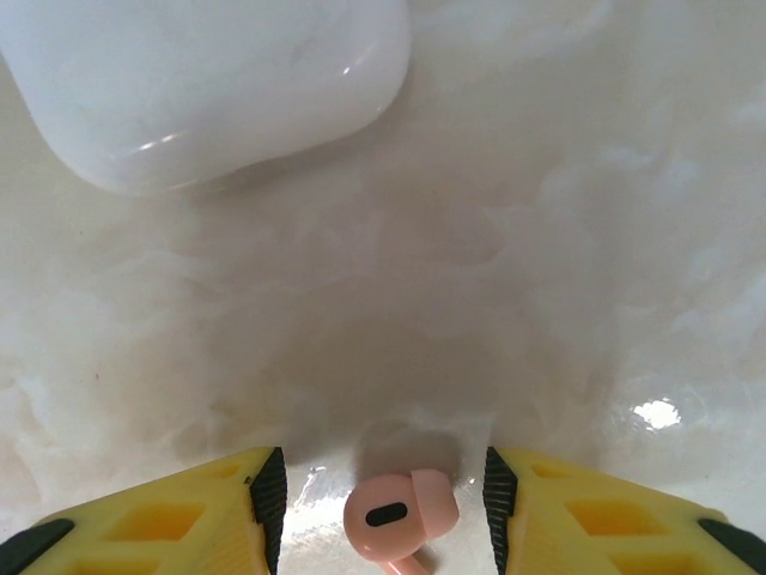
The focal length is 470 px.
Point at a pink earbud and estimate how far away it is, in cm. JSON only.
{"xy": [401, 515], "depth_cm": 9.1}
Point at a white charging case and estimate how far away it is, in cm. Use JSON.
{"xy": [204, 84], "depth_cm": 6.5}
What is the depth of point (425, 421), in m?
0.095
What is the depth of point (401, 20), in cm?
6.5
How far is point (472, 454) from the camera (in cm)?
9.5
